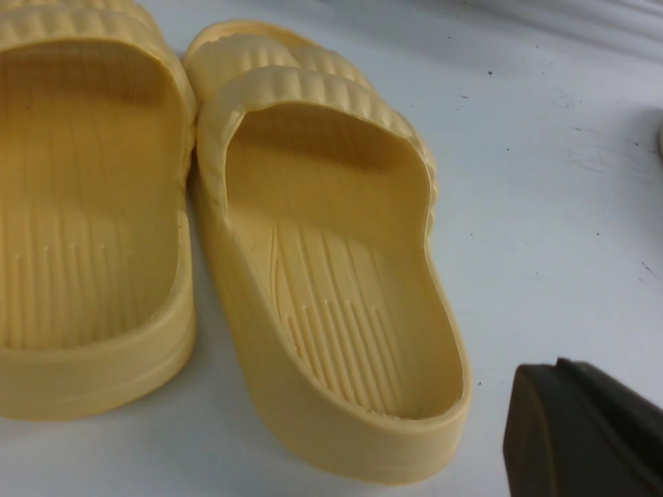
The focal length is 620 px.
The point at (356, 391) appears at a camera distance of 8.1 inches.
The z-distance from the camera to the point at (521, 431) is 4.3 inches.
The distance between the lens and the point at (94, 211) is 9.0 inches.
